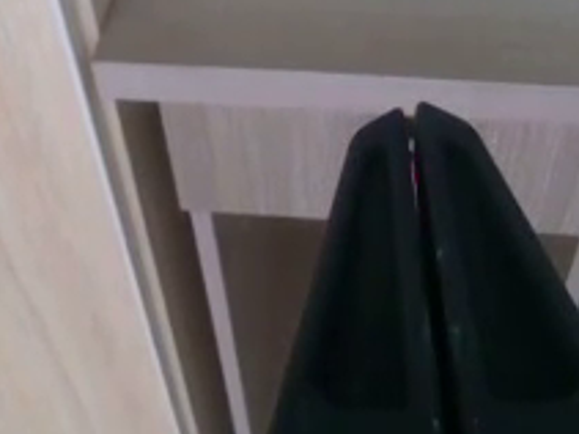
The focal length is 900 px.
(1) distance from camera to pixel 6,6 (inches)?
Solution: That's 17.4 inches.
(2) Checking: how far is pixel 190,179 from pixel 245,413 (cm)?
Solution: Straight line: 34.9 centimetres.
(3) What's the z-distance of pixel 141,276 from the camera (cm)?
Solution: About 61.9 centimetres from the camera.
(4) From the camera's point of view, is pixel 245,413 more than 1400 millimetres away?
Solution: no
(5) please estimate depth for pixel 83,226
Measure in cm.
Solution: 57.6 centimetres, roughly.
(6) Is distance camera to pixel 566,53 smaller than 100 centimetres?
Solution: yes
